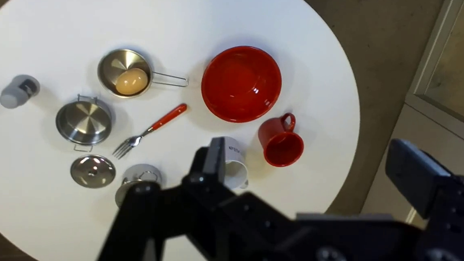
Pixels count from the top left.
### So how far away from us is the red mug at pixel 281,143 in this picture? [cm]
67.5

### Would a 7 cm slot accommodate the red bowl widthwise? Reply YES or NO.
NO.

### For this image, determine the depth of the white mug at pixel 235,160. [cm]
62.7

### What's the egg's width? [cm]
6.4

